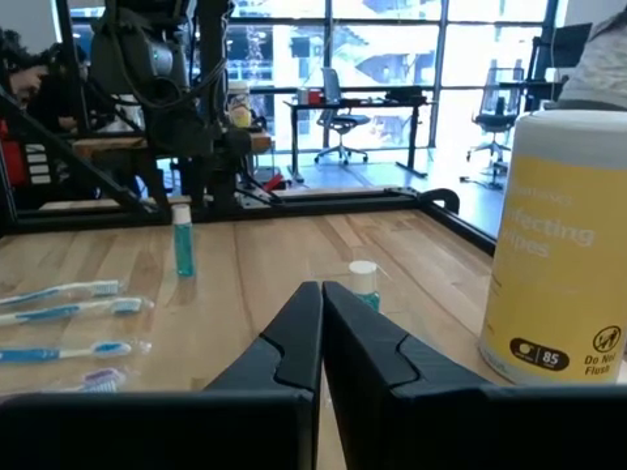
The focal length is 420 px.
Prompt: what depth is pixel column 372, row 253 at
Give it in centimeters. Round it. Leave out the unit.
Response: 62

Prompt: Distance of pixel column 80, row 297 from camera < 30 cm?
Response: no

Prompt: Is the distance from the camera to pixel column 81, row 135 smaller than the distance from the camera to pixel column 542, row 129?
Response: no

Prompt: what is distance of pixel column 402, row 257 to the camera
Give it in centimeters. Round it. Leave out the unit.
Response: 60

